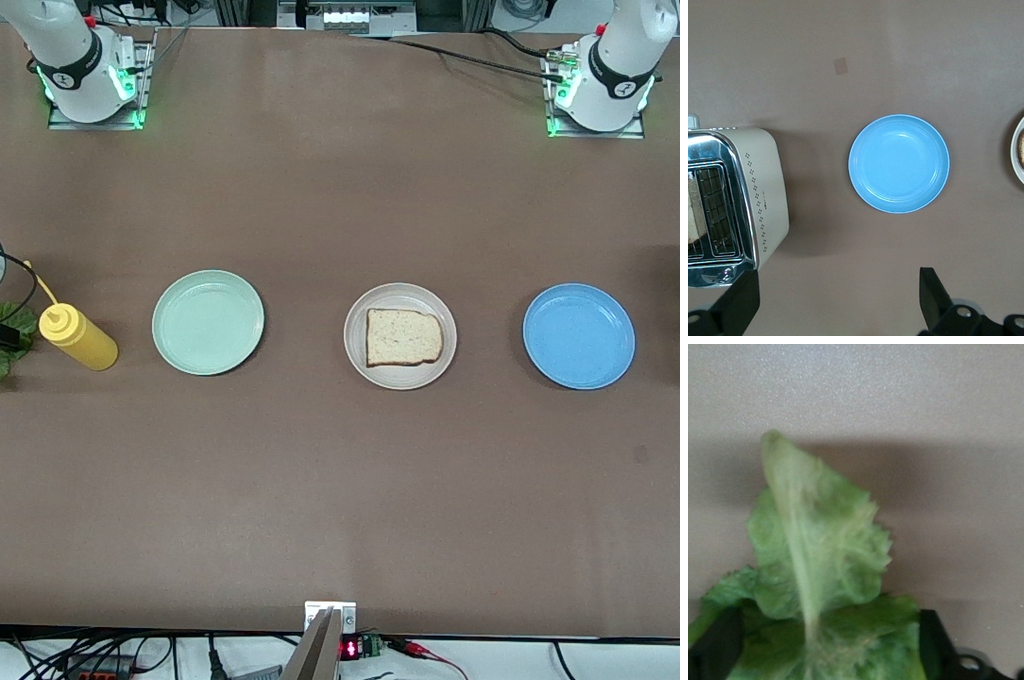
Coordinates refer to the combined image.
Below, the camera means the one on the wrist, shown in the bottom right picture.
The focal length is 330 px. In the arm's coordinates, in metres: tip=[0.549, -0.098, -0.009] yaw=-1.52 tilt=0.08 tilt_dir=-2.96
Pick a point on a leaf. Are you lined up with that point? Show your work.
Leaf: pixel (817, 550)
Going straight down, the gripper lands at: (832, 619)
Gap right in the picture ≈ -0.003 m
Gap up in the picture ≈ 0.049 m
Picture right, in the arm's axes = (cos(yaw), sin(yaw)) = (cos(-1.52), sin(-1.52)) = (0.051, -0.999)
Picture up, in the arm's axes = (-sin(yaw), cos(yaw)) = (0.999, 0.051)
Move = gap right × picture right + gap up × picture up = -0.003 × (0.051, -0.999) + 0.049 × (0.999, 0.051) = (0.049, 0.005) m
New position = tip + move = (0.549, -0.098) + (0.049, 0.005) = (0.598, -0.093) m
Distance to move = √(0.049² + 0.005²) = 0.049 m
Lined up (within 0.02 m)? 0.049 ≥ 0.02, so no
